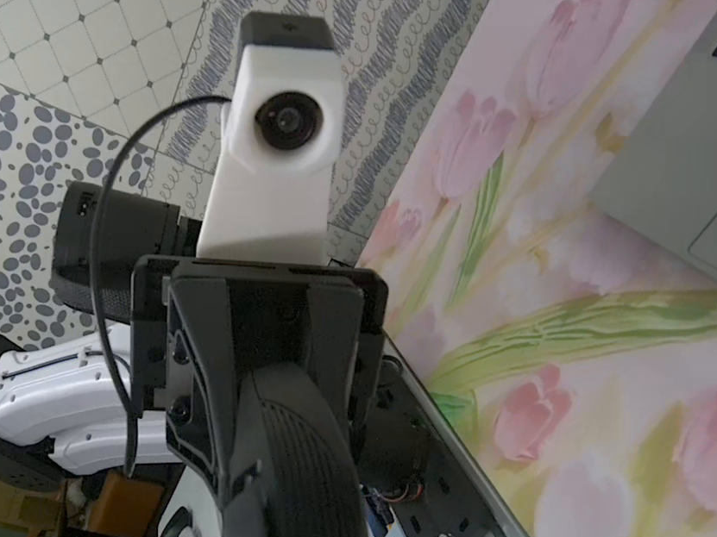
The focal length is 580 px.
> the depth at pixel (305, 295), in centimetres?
21.1 centimetres
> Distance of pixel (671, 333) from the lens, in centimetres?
37.5 centimetres
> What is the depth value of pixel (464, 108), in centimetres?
63.4 centimetres
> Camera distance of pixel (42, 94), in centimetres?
58.1 centimetres
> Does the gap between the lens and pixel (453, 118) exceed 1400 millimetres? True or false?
false
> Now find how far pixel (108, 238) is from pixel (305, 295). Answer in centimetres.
12.4 centimetres
